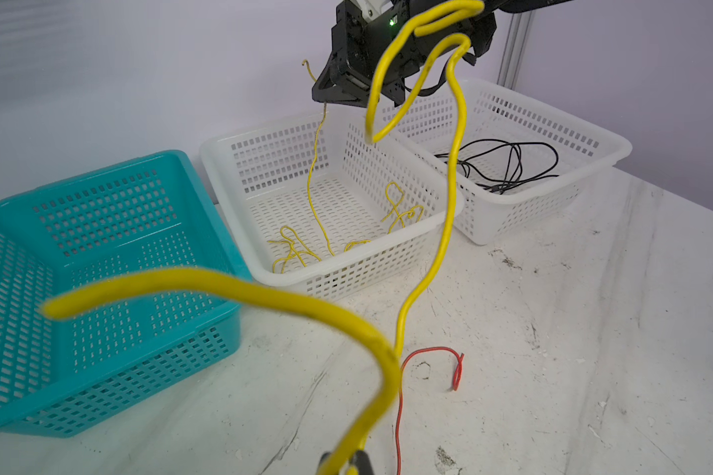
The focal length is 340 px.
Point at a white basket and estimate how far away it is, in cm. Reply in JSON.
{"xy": [259, 160], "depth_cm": 58.1}
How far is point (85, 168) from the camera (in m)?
0.51
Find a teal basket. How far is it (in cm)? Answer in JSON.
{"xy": [26, 374], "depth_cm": 34.8}
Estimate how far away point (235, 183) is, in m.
0.57
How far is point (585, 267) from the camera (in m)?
0.46
